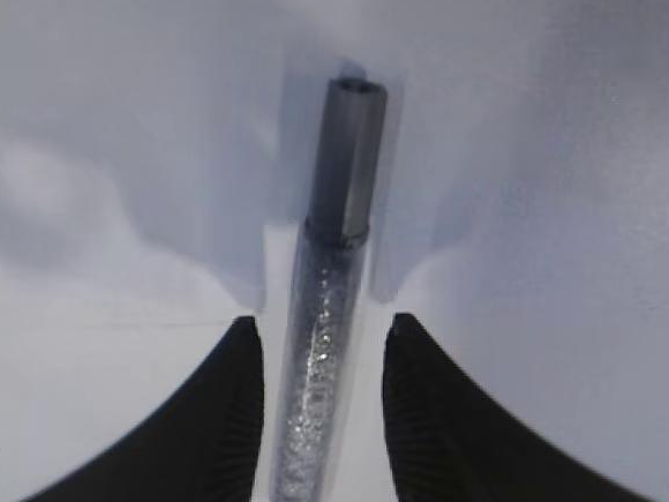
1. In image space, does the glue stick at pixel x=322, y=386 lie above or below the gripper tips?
Below.
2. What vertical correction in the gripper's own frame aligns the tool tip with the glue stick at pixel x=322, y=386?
0.9in down.
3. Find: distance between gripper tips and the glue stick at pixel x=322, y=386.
Roughly 0.9in.
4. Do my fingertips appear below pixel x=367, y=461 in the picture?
No.
